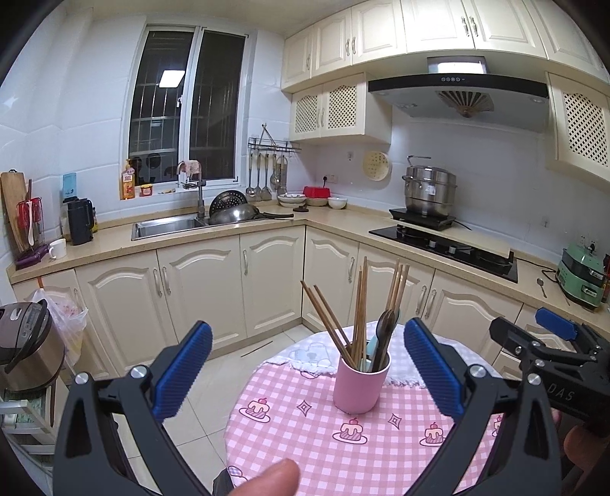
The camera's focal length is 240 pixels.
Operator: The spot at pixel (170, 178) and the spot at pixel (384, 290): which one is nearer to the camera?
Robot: the spot at pixel (384, 290)
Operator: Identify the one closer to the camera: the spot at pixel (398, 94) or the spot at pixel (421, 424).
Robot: the spot at pixel (421, 424)
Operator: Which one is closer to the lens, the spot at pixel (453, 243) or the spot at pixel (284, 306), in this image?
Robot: the spot at pixel (453, 243)
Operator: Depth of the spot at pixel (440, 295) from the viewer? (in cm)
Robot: 83.5 centimeters
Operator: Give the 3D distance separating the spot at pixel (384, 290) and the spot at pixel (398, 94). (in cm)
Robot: 99.6 centimeters
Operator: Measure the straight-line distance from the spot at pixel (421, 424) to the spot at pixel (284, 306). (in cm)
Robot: 126.2 centimeters
